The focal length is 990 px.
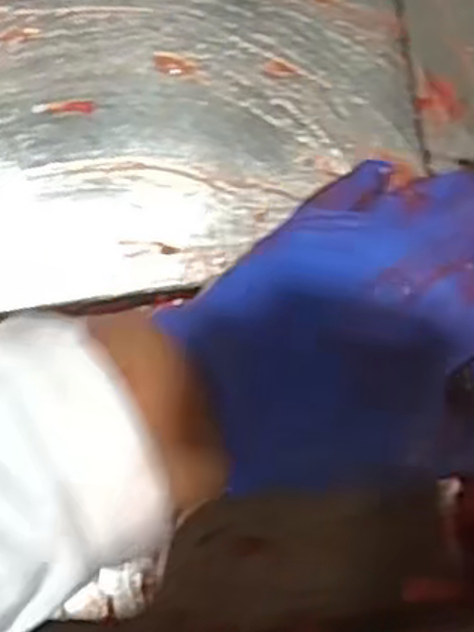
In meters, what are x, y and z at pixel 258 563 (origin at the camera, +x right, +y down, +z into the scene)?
(0.011, 0.129, 0.521)

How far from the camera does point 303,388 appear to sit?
1.021 ft

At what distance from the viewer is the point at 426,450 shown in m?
0.326

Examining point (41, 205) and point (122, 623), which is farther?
point (122, 623)

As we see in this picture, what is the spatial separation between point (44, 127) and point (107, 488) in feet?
0.615

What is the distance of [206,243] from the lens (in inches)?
16.02

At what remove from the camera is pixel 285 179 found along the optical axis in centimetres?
41.5

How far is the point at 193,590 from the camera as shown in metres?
0.517

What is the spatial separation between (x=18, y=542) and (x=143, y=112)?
0.208 metres

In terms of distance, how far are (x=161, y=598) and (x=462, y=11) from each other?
37.0 cm

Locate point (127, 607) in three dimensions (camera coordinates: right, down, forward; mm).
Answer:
(-56, 149, 509)

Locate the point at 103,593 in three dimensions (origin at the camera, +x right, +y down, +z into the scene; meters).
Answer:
(-0.068, 0.141, 0.504)

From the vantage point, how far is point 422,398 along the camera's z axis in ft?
1.058

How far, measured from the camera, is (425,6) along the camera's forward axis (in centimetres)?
57.3

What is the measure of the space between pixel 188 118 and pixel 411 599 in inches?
10.87

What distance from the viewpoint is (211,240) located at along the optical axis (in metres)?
0.407

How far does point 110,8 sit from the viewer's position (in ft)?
1.350

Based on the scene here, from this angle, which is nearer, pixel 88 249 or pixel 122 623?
pixel 88 249

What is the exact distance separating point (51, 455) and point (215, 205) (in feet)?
0.561

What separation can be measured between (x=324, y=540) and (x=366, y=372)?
0.748ft

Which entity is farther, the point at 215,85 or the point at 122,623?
the point at 122,623
